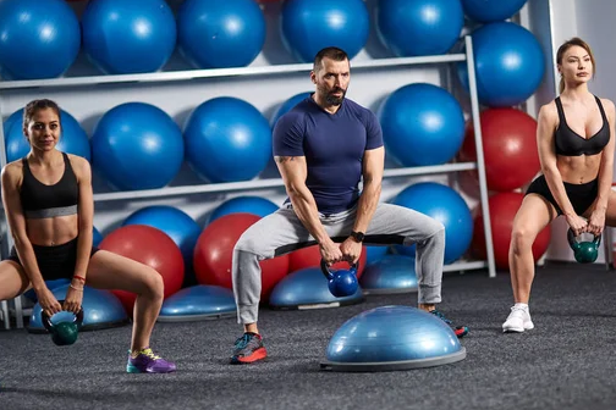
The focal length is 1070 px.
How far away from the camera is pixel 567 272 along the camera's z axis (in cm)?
749

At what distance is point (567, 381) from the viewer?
364 centimetres

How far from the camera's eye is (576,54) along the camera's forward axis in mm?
4896

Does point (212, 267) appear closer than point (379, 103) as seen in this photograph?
Yes

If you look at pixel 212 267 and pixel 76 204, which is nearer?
pixel 76 204

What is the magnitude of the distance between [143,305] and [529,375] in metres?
1.63

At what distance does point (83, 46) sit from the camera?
7.00 m

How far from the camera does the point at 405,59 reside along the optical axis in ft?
24.9

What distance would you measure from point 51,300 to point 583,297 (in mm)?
3124

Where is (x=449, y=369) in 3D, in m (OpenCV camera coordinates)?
(0.54, 0.62, 4.07)

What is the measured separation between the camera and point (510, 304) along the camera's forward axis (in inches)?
237

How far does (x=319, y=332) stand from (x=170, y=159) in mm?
1952

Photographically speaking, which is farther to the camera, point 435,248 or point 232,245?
point 232,245

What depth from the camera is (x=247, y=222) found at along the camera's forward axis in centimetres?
672

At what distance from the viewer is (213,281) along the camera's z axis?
6.78 meters

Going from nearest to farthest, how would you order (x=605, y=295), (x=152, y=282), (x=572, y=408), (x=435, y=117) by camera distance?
(x=572, y=408) < (x=152, y=282) < (x=605, y=295) < (x=435, y=117)

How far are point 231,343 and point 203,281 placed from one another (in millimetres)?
1573

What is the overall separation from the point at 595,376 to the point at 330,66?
1739mm

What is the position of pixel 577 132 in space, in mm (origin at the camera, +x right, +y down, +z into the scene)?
(1255, -339, 4996)

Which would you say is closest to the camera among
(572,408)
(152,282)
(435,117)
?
(572,408)

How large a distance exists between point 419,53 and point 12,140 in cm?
287

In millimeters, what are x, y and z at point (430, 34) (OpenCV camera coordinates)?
(852, -1182, 7447)

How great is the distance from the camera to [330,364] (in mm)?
4235
